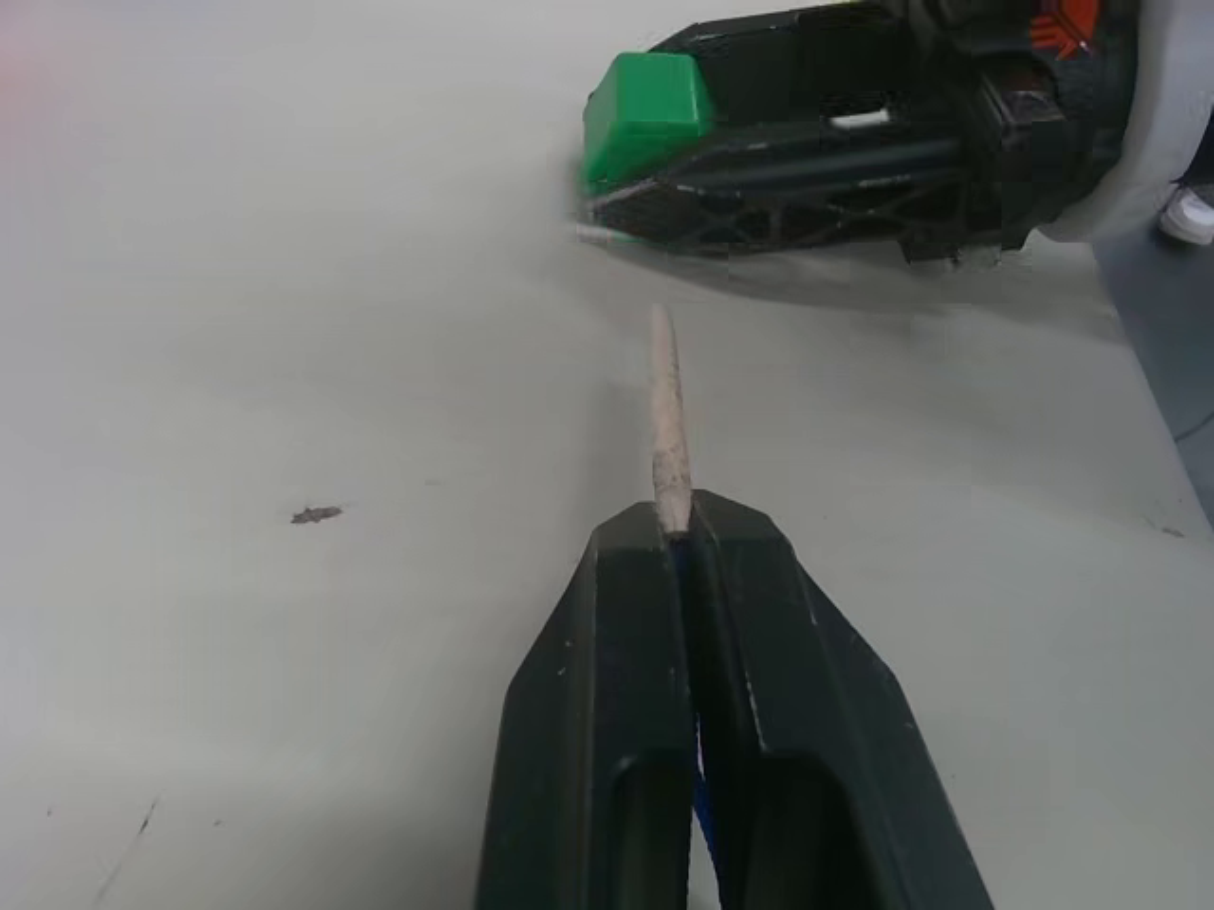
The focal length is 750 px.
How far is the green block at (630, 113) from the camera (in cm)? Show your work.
True span ≈ 2.7 cm
Opposite edges: (585, 138), (701, 76)
Span in the image = √((701 − 585)² + (138 − 76)²) = 132 px
Depth = focal length × true span ÷ span in the image = 750 × 2.7 ÷ 132 = 15.3 cm
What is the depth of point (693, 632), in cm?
7.2
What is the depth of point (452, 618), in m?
0.113
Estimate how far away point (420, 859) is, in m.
0.092
